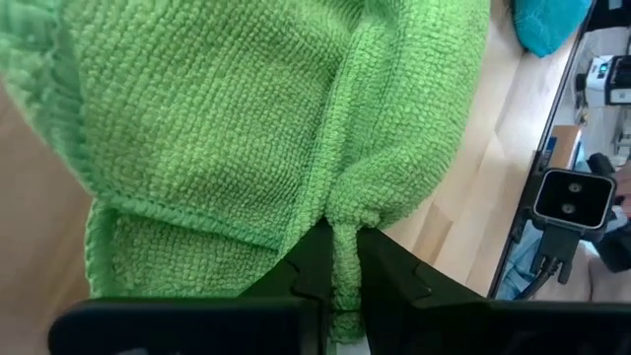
Which is more close to camera, the spot at (296,52) or the spot at (546,252)?
a: the spot at (546,252)
b: the spot at (296,52)
b
So is the spot at (416,133) further from the camera than 0.05 m, would you say?
a: Yes
b: No
a
Given the spot at (233,132) and the spot at (114,28), return the one farther from the camera.
a: the spot at (233,132)
b: the spot at (114,28)
a
